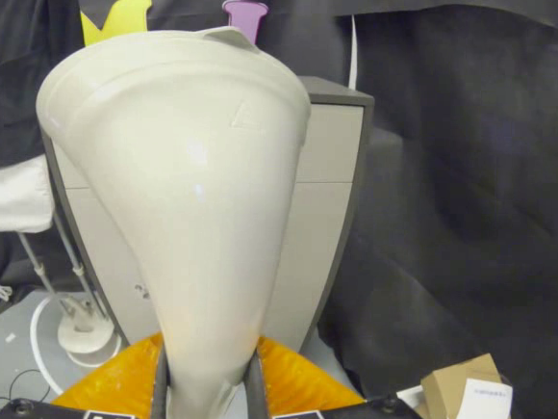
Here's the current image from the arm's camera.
### how far away is the point at (69, 196) from the camera in this shot
Round it.
17 inches.

### Locate a grey floor with one point.
(11, 341)

### How far is the grey cabinet at (329, 176) from me, looking through this camera? Round it.
19 inches.

